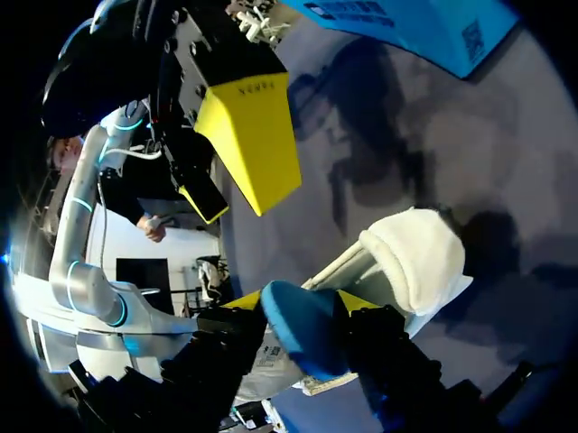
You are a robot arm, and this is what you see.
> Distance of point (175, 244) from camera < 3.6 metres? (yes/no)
Yes
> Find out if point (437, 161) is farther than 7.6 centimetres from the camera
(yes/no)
Yes
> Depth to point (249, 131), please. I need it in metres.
That's 0.041 metres.
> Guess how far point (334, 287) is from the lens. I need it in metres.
0.138 metres, roughly.
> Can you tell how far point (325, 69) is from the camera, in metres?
Depth: 0.256 metres.
